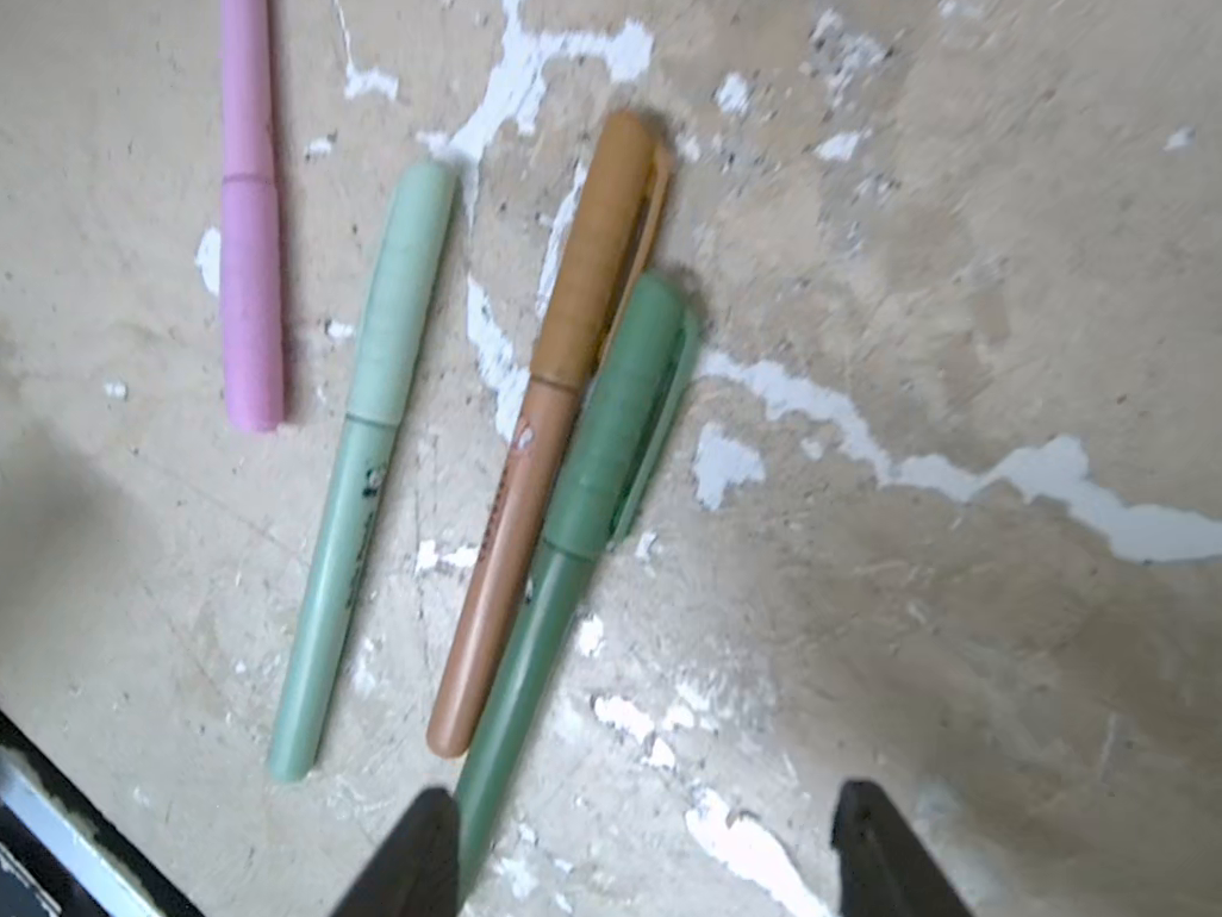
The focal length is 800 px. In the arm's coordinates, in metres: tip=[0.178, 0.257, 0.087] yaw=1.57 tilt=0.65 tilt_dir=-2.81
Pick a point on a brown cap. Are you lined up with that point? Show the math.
Brown cap: pixel (609, 248)
Spot straight below the gripper: (727, 693)
Error right in the image ≈ -0.023 m
Error up in the image ≈ 0.088 m
Image right, in the arm's axes = (cos(yaw), sin(yaw)) = (cos(1.57), sin(1.57)) = (0.001, 1.000)
Image up, in the arm's axes = (-sin(yaw), cos(yaw)) = (-1.000, 0.001)
Move = error right × image right + error up × image up = -0.023 × (0.001, 1.000) + 0.088 × (-1.000, 0.001) = (-0.088, -0.023) m
Goal = tip + move = (0.178, 0.257) + (-0.088, -0.023) = (0.090, 0.234) m
Length of the move = √((-0.088)² + (-0.023)²) = 0.091 m
Lined up (within 0.02 m)? 0.091 ≥ 0.02, so no
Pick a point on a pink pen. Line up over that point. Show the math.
Pink pen: pixel (251, 153)
Spot straight below the gripper: (727, 693)
Error right in the image ≈ -0.115 m
Error up in the image ≈ 0.116 m
Image right, in the arm's axes = (cos(yaw), sin(yaw)) = (cos(1.57), sin(1.57)) = (0.001, 1.000)
Image up, in the arm's axes = (-sin(yaw), cos(yaw)) = (-1.000, 0.001)
Move = error right × image right + error up × image up = -0.115 × (0.001, 1.000) + 0.116 × (-1.000, 0.001) = (-0.116, -0.115) m
Goal = tip + move = (0.178, 0.257) + (-0.116, -0.115) = (0.062, 0.142) m
Length of the move = √((-0.116)² + (-0.115)²) = 0.163 m
Lined up before the move (within 0.02 m)? 0.163 ≥ 0.02, so no
